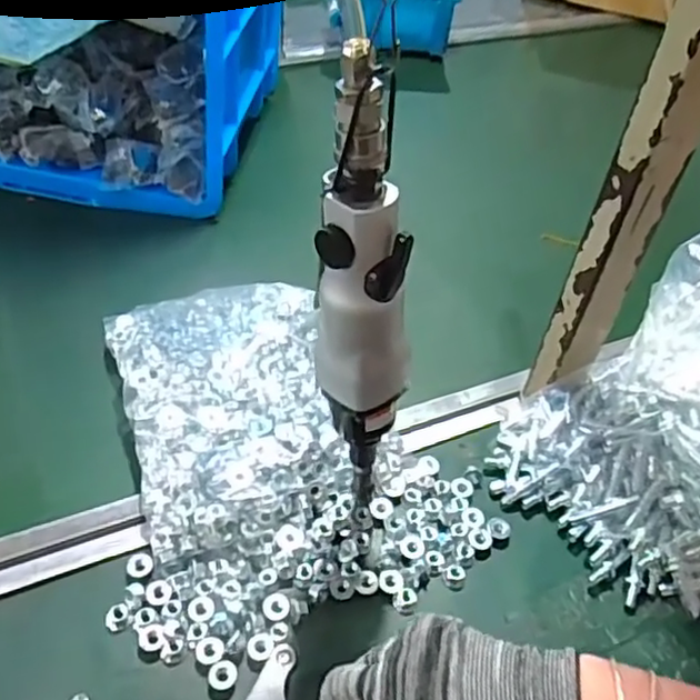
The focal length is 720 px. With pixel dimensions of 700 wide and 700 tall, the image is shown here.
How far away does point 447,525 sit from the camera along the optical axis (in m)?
0.518

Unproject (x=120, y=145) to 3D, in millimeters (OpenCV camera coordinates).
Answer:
(-242, -216, 759)

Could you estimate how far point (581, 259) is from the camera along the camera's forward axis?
0.491m

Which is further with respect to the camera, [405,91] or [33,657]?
[405,91]

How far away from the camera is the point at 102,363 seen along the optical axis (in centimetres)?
60.9

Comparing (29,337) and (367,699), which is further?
(29,337)

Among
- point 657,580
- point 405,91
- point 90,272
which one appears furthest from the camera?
point 405,91

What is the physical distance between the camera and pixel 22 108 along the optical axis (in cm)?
73.6

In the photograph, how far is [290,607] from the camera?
0.466m

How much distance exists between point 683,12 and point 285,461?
0.363 m

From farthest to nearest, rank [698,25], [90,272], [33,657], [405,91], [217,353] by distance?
[405,91], [90,272], [217,353], [33,657], [698,25]

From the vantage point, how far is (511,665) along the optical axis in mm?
341

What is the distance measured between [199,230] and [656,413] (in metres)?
0.463

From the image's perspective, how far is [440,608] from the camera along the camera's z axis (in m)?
0.483

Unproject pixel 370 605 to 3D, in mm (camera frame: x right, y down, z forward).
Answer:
(14, 169, 478)

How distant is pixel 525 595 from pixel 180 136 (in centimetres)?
55.1

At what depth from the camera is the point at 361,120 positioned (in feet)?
1.039

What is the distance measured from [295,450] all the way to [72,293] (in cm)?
29.3

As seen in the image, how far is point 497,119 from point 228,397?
1.964 feet

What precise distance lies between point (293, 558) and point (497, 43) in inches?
37.46

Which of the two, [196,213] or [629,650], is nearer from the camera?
[629,650]

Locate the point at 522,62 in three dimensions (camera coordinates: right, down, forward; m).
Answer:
(0.266, -0.441, 1.107)

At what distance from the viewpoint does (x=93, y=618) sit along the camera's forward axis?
45.6 centimetres
